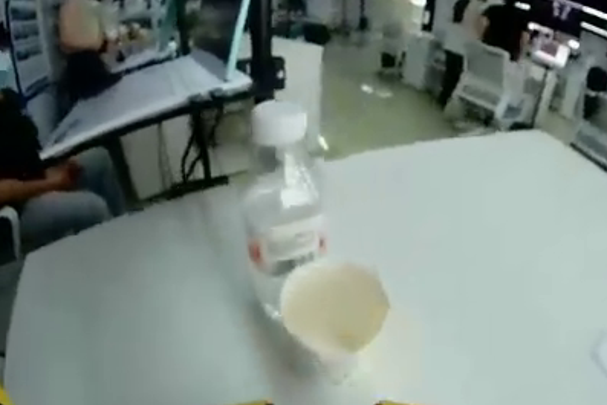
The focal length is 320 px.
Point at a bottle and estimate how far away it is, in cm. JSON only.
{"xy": [280, 197], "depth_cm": 19.0}
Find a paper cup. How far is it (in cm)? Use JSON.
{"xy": [335, 307], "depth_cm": 19.3}
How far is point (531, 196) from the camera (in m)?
0.45
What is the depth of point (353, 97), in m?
3.12
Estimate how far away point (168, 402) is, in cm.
21.2
